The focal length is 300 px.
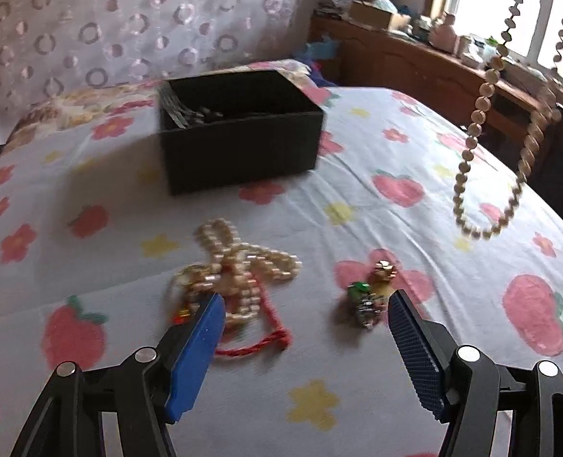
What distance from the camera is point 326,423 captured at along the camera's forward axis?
0.384 ft

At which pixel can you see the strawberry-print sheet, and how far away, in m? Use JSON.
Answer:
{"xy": [260, 446], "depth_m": 0.108}

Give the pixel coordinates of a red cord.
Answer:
[281, 338]

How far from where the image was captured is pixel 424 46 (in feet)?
4.018

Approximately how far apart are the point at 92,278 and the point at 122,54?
1931 mm

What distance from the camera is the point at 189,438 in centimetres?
10.7

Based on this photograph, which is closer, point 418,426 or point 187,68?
point 418,426

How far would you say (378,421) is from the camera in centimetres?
11.7

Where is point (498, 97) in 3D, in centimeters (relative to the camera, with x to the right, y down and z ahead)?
(91.6, -56.1, 92.2)

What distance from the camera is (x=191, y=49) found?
1650 millimetres

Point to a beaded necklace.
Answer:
(462,179)

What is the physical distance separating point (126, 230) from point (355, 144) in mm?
232

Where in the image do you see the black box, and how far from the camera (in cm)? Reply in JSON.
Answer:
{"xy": [240, 129], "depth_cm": 19.7}

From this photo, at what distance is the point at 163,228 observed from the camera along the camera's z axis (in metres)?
0.196

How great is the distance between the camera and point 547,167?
0.513 meters

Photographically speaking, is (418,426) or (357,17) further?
(357,17)

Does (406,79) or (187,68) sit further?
(187,68)

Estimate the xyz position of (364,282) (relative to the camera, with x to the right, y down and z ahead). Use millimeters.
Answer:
(50, 34, 175)

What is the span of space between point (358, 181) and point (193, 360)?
205 millimetres

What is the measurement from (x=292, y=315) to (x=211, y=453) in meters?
0.087

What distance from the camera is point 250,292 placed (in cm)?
16.2
